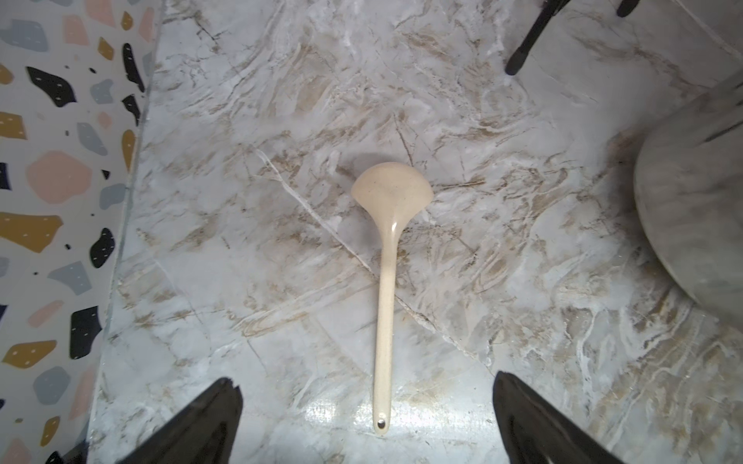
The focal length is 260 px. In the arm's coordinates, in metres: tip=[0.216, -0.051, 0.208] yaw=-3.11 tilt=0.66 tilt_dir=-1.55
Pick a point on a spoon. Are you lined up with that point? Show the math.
Spoon: pixel (384, 281)
Where the gripper would land, going straight down: (365, 326)
Offset right in the picture: about 0.019 m
Offset up in the picture: about 0.044 m
Picture right, in the arm's axes = (cos(yaw), sin(yaw)) = (cos(-3.11), sin(-3.11)) = (-1.000, -0.032)
Picture up, in the arm's axes = (-sin(yaw), cos(yaw)) = (0.032, -1.000)
Move = offset right * picture right + offset up * picture up = 0.019 * (-1.000, -0.032) + 0.044 * (0.032, -1.000) = (-0.018, -0.045) m
New position = tip + move = (0.216, -0.051) + (-0.018, -0.045) = (0.198, -0.096) m
Distance to move = sqrt((-0.018)^2 + (-0.045)^2) = 0.048 m
Lined up (within 0.02 m)? 0.048 >= 0.02, so no
